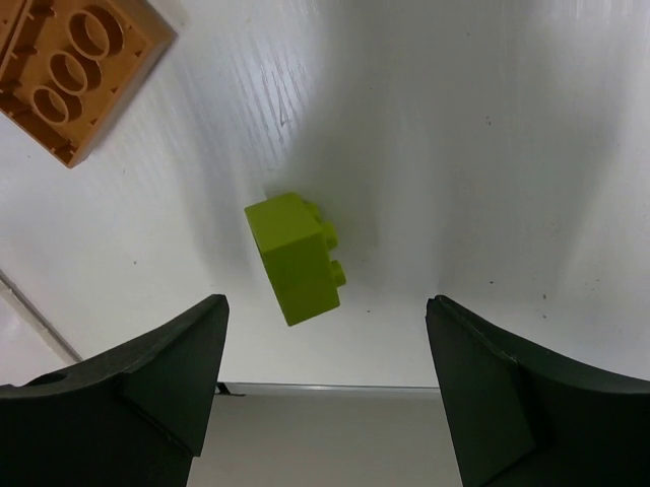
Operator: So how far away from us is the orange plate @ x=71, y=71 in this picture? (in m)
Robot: 0.124 metres
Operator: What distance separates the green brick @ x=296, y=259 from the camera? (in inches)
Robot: 4.9 inches
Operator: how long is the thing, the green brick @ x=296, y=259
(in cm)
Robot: 4.4 centimetres
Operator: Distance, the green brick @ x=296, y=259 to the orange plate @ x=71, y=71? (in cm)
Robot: 9.2 centimetres
